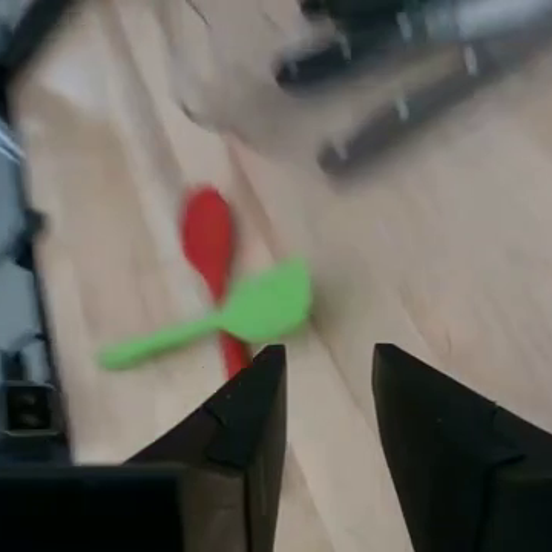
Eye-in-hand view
| fingers to the green spatula seen at (266, 307) forward along the gripper's pointing direction | 6.4 inches |
| left or right from the jaws to the green spatula seen at (266, 307) | left |
